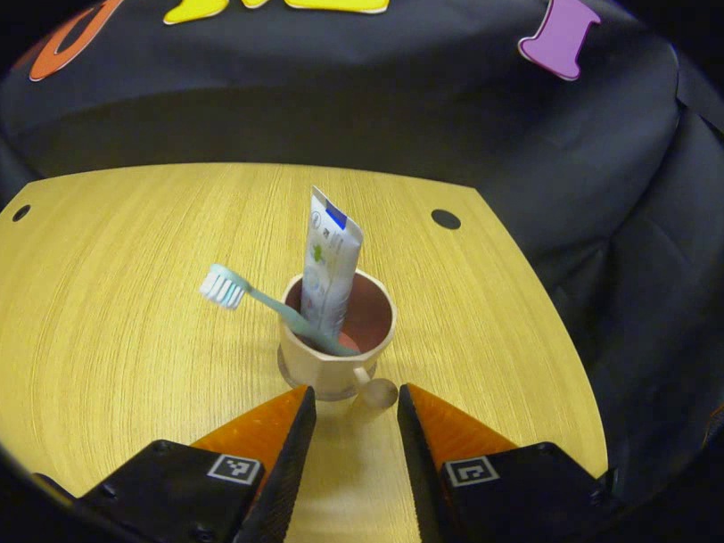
With pixel (254, 468) set to zero depth, pixel (319, 144) sits at sixteen inches.
The range from the camera to pixel (373, 492) is eight inches.
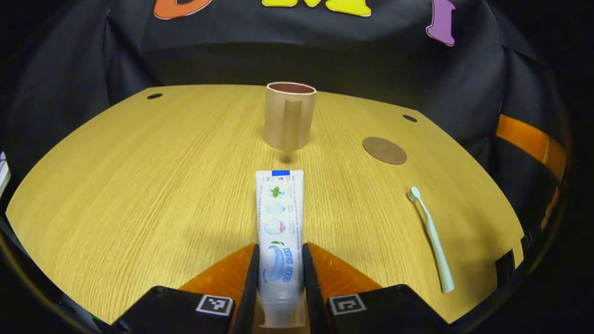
The range from the camera to pixel (309, 308) is three inches.
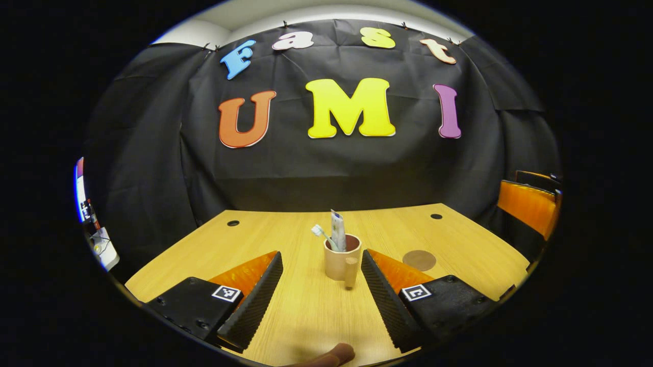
The range from the camera to the round brown coaster seen at (419, 260) is twelve inches.
